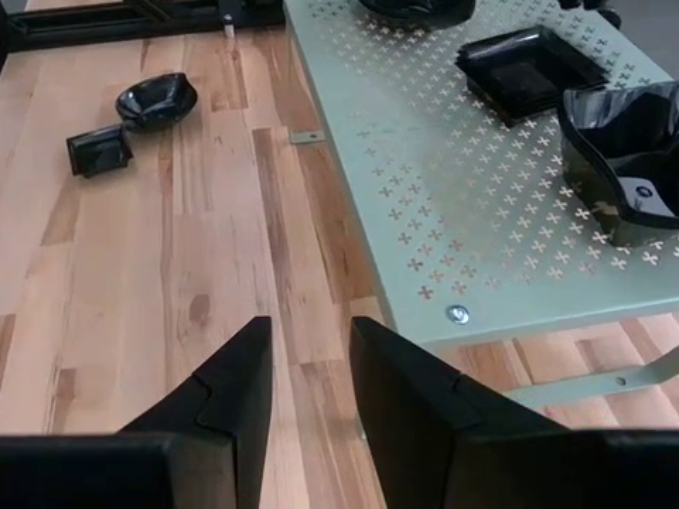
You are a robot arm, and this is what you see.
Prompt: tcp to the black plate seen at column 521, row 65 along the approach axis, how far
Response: 21.5 centimetres

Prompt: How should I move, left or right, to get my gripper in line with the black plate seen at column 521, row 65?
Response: right

